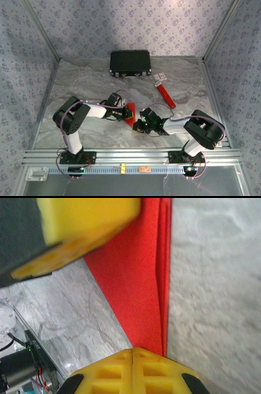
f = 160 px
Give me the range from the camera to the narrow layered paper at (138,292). roughly 0.078 meters
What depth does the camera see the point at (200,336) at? roughly 0.063 meters
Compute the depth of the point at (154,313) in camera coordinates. roughly 0.074 meters
